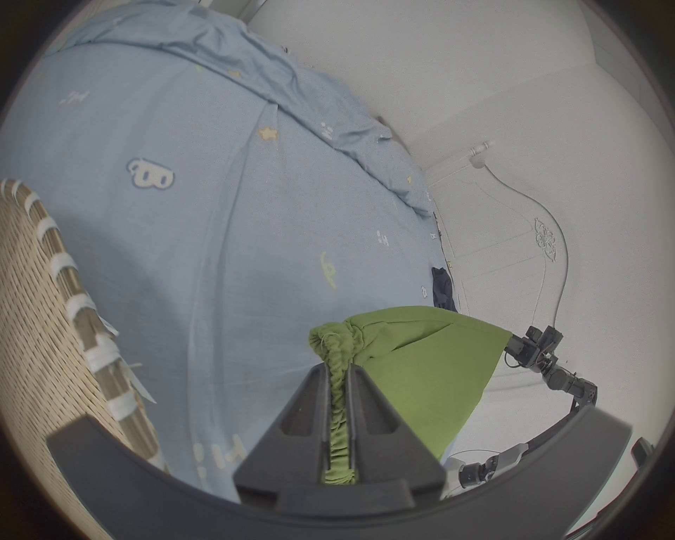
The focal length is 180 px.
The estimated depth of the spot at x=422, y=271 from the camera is 53.9 cm.
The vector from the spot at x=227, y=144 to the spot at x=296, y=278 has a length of 19.5 cm.
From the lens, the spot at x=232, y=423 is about 10.9 cm away.
